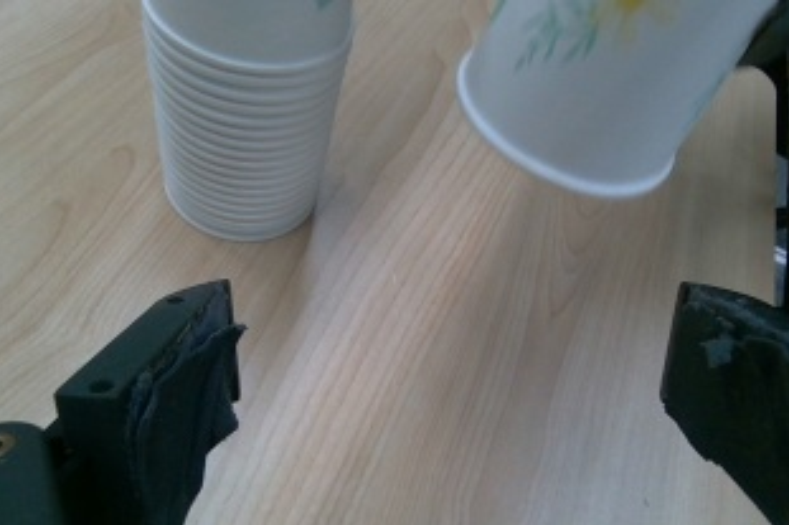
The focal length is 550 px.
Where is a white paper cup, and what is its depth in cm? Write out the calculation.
Pixel: (592, 74)
Opposite edges: (460, 98), (711, 98)
Size in the image = 711 - 460 = 251 px
Actual size ≈ 6.2 cm
Depth = focal length * actual size / size in the image = 550 * 6.2 / 251 = 13.6 cm
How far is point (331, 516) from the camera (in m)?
0.204
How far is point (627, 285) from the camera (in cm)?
30.2
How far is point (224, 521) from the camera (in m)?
0.194
